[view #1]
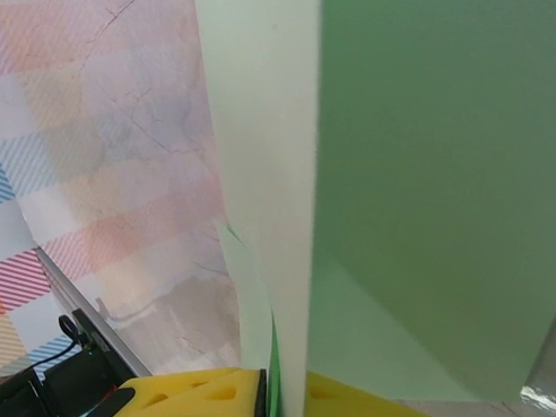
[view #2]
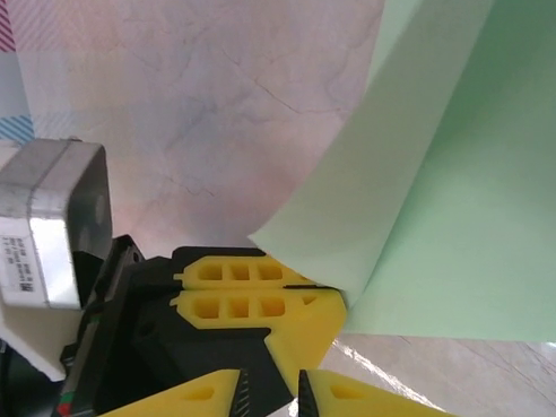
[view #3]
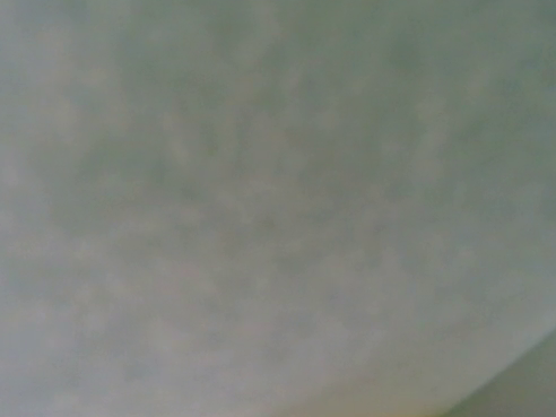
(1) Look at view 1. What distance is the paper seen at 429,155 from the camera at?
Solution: 7.7 cm
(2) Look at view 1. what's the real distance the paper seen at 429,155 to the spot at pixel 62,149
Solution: 27.7 cm
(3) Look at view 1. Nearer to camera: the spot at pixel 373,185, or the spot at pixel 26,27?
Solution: The spot at pixel 373,185
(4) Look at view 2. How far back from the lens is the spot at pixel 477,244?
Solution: 13.1 cm
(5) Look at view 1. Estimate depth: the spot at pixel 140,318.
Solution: 30.7 cm
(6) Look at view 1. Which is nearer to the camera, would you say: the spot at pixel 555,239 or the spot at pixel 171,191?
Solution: The spot at pixel 555,239
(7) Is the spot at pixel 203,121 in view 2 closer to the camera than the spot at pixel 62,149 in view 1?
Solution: Yep
